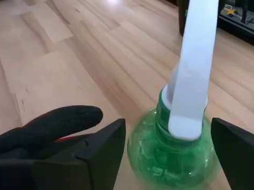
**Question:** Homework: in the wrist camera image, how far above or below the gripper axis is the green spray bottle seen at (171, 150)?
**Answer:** 2.8 centimeters down.

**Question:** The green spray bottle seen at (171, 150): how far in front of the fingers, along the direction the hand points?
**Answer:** 1.0 centimeters.

